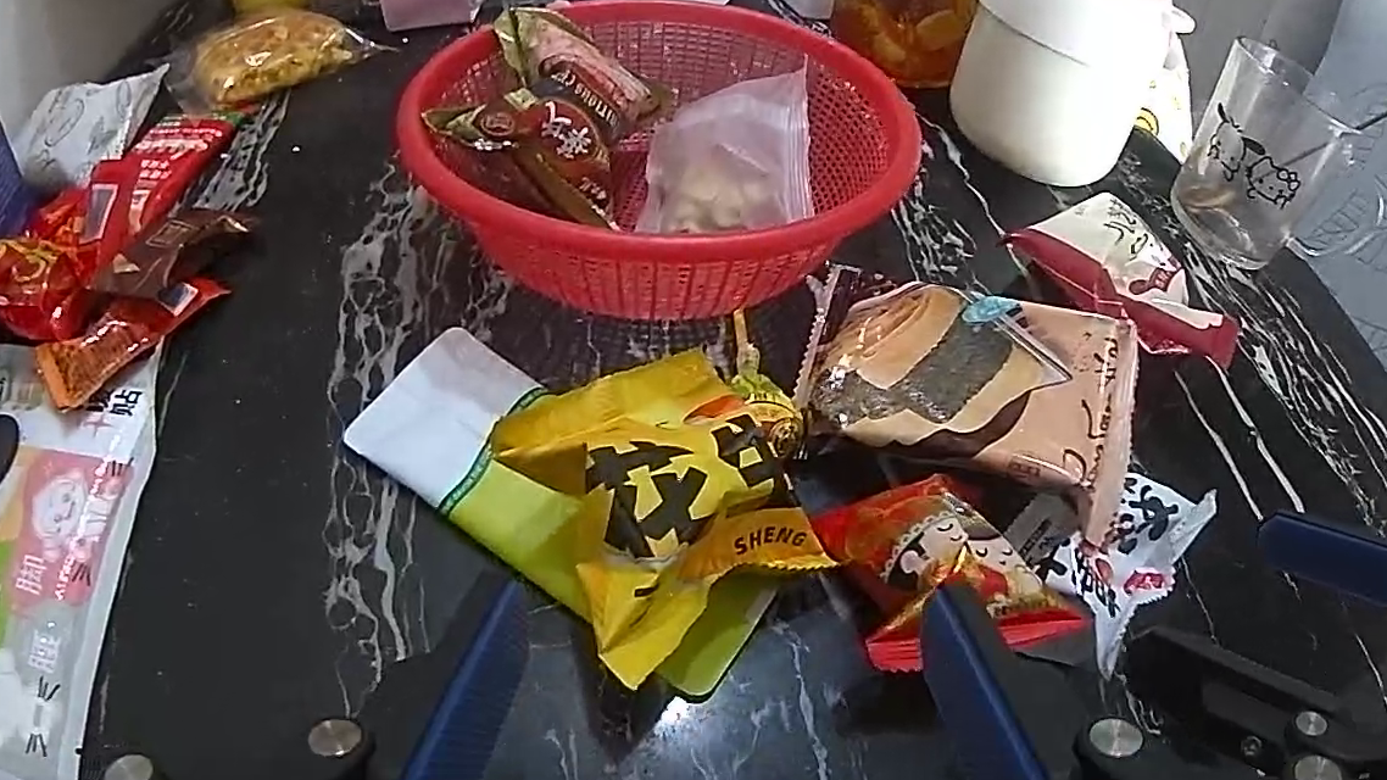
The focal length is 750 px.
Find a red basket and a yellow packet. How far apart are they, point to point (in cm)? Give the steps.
Red basket: pixel (865, 144), depth ~ 26.1 cm
Yellow packet: pixel (669, 469), depth ~ 15.9 cm
Gap in the image plane ~ 12.6 cm
Depth gap = 26.1 - 15.9 = 10.2 cm
Distance = sqrt(gap in the image plane**2 + depth gap**2) = sqrt(12.6**2 + 10.2**2) = 16.2 cm
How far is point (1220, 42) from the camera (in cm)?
164.1
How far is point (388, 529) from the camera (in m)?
0.189
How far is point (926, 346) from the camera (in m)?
0.212
